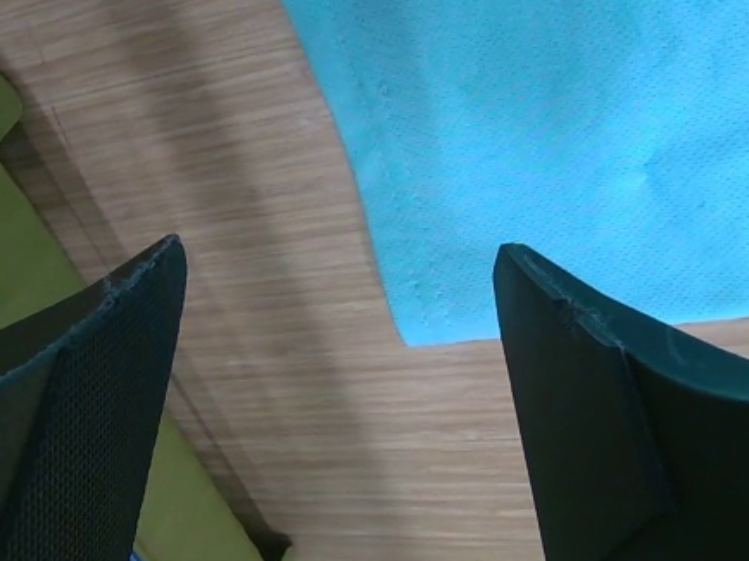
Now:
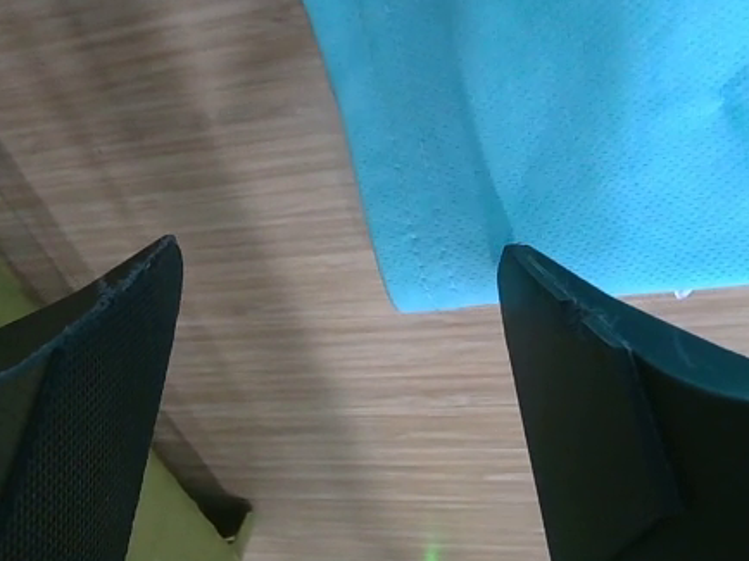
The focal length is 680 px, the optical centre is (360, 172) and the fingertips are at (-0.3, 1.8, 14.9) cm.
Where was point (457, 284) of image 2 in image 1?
[451, 321]
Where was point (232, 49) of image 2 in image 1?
[277, 140]
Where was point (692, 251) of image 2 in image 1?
[638, 295]
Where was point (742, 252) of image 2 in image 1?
[678, 296]
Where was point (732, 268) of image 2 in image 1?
[670, 309]
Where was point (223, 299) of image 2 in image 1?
[269, 341]
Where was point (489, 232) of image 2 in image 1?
[474, 279]
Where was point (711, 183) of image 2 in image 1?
[647, 240]
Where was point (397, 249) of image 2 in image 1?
[403, 293]
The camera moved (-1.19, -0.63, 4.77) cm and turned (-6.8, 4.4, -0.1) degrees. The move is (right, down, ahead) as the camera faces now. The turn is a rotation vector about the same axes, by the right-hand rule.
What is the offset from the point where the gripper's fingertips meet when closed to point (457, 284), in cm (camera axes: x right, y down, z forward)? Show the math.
In image 1: (451, 321)
Lens distortion: small
With the camera's turn undone = (451, 321) rotated by (6.8, -4.4, 0.1) degrees = (397, 238)
Disparity in x = 397 - 457 = -60 px
Pixels from centre = 397 - 360 = 37 px
Depth = (focal length × move right - pixels from centre × move ahead) / disparity = (680 × (-1.19) - 37 × 4.77) / (-60) = (-809.2 - 176.49) / (-60) = -985.69 / (-60) = 16.4 cm
Right of the camera = (x - centre x) × depth / focal length = (457 - 360) × 16.4 / 680 = 2.3 cm
Down from the camera = (y - centre y) × depth / focal length = (284 - 172) × 16.4 / 680 = 2.7 cm
Offset = (right, down, depth) - fingertips = (2.3, 2.7, 16.4) - (-0.3, 1.8, 14.9) = (2.6, 0.9, 1.5) cm
Between the fingers? maybe
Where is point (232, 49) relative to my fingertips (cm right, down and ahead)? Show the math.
In image 1: (277, 140)
Lens distortion: small
With the camera's turn undone = (277, 140) rotated by (6.8, -4.4, 0.1) degrees = (222, 57)
Disparity in x = 222 - 232 = -10 px
Pixels from centre = 222 - 360 = -138 px
Depth = (focal length × move right - pixels from centre × move ahead) / disparity = (680 × (-1.19) - (-138) × 4.77) / (-10) = (-809.2 - (-658.26)) / (-10) = -150.94 / (-10) = 15.1 cm
Right of the camera = (x - centre x) × depth / focal length = (232 - 360) × 15.1 / 680 = -2.8 cm
Down from the camera = (y - centre y) × depth / focal length = (49 - 172) × 15.1 / 680 = -2.7 cm
Offset = (right, down, depth) - fingertips = (-2.8, -2.7, 15.1) - (-0.3, 1.8, 14.9) = (-2.5, -4.5, 0.2) cm
Between the fingers? no
